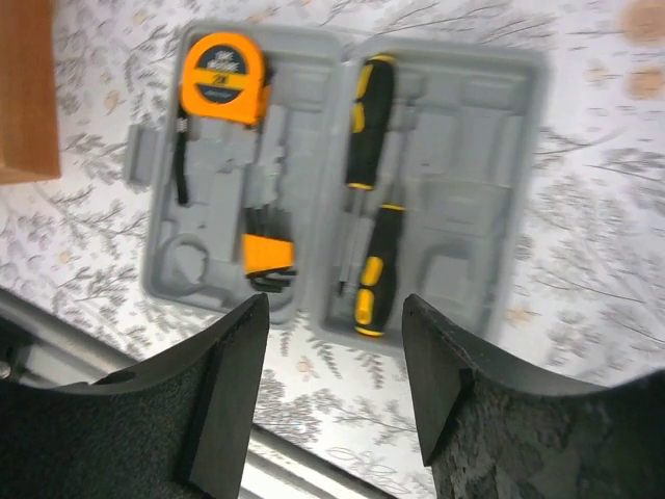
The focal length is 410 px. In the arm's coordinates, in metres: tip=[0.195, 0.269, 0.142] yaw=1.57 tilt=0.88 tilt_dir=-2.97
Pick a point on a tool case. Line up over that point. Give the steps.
Tool case: pixel (474, 98)
Spot straight below the gripper: (372, 282)
Gap right in the picture ≈ 0.064 m
Gap up in the picture ≈ 0.118 m
Picture right, in the arm's axes = (cos(yaw), sin(yaw)) = (cos(1.57), sin(1.57)) = (0.001, 1.000)
Picture up, in the arm's axes = (-sin(yaw), cos(yaw)) = (-1.000, 0.001)
Move = gap right · picture right + gap up · picture up = 0.064 · (0.001, 1.000) + 0.118 · (-1.000, 0.001) = (-0.118, 0.064) m
Target = tip + move = (0.195, 0.269) + (-0.118, 0.064) = (0.077, 0.333) m
Length of the move = √((-0.118)² + 0.064²) = 0.134 m
Lined up before moving (within 0.02 m)? 0.134 ≥ 0.02, so no
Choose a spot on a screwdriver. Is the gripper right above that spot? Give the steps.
Screwdriver: pixel (375, 93)
Spot straight below the gripper: (372, 282)
Gap right in the picture ≈ 0.003 m
Gap up in the picture ≈ 0.118 m
Picture right, in the arm's axes = (cos(yaw), sin(yaw)) = (cos(1.57), sin(1.57)) = (0.001, 1.000)
Picture up, in the arm's axes = (-sin(yaw), cos(yaw)) = (-1.000, 0.001)
Move = gap right · picture right + gap up · picture up = 0.003 · (0.001, 1.000) + 0.118 · (-1.000, 0.001) = (-0.118, 0.003) m
Target = tip + move = (0.195, 0.269) + (-0.118, 0.003) = (0.077, 0.272) m
Length of the move = √((-0.118)² + 0.003²) = 0.118 m
Lined up (within 0.02 m)? 0.118 ≥ 0.02, so no
